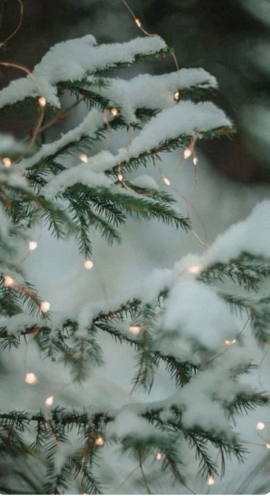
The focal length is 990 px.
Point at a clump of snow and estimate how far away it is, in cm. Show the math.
Position in the image: (154, 89)
Endpoints: (97, 92), (213, 77)
Size in pixels = √((213 - 97)² + (92 - 77)²) = 117 px
Real size ≈ 13.5 cm
Distance = focal length × real size / size in pixels = 990 × 13.5 / 117 = 114.2 cm
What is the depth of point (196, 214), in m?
1.14
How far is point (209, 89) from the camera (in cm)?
115.2
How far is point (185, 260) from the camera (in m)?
1.13
